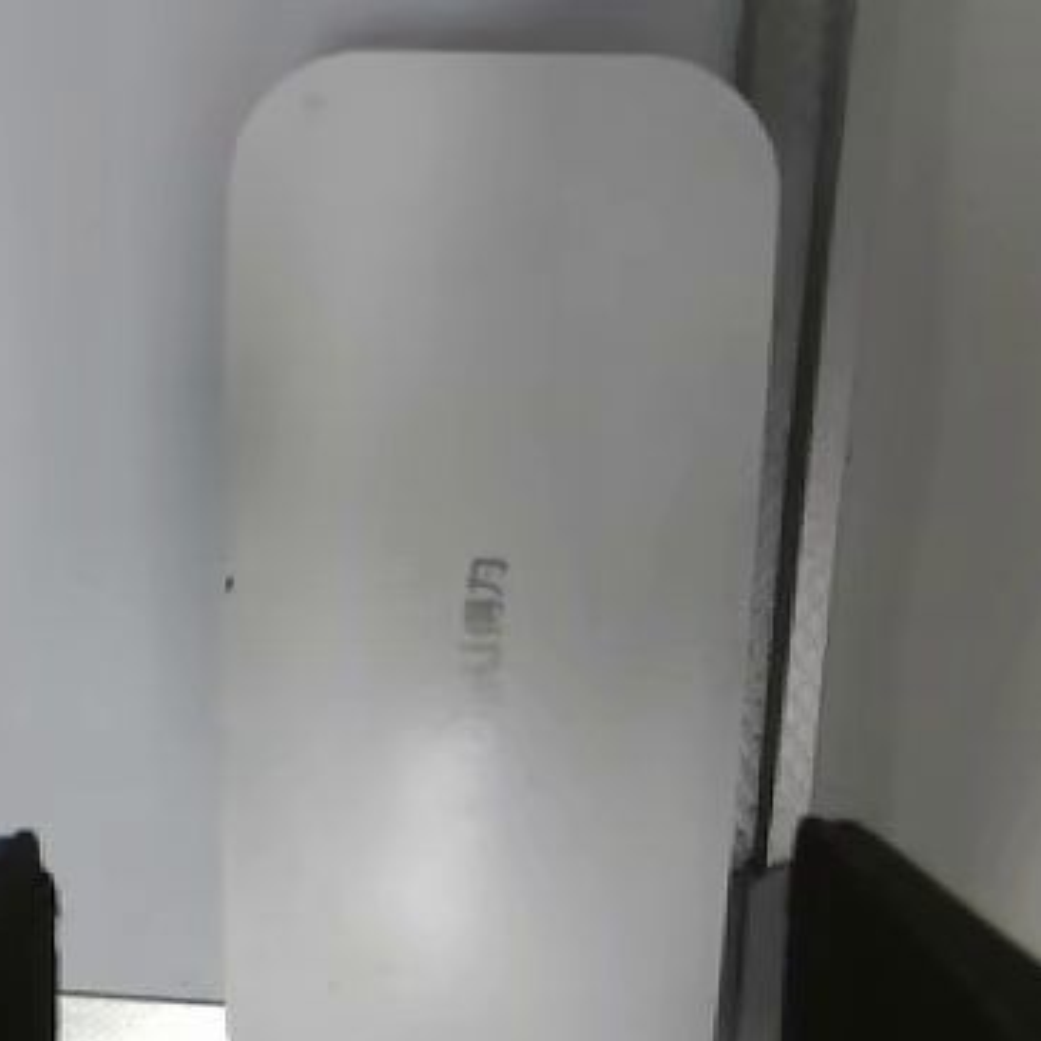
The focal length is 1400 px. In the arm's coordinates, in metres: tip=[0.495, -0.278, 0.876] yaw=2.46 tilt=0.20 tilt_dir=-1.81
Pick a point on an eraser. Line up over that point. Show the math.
Eraser: at (491, 571)
Going straight down, the gripper lands at: (441, 729)
Error right in the picture ≈ 0.006 m
Error up in the picture ≈ 0.020 m
Picture right, in the arm's axes = (cos(yaw), sin(yaw)) = (cos(2.46), sin(2.46)) = (-0.777, 0.630)
Picture up, in the arm's axes = (-sin(yaw), cos(yaw)) = (-0.630, -0.777)
Move = error right × picture right + error up × picture up = 0.006 × (-0.777, 0.630) + 0.020 × (-0.630, -0.777) = (-0.017, -0.012) m
New position = tip + move = (0.495, -0.278) + (-0.017, -0.012) = (0.478, -0.290) m
Distance to move = √((-0.017)² + (-0.012)²) = 0.021 m
Already lined up (within 0.02 m)? 0.021 ≥ 0.02, so no
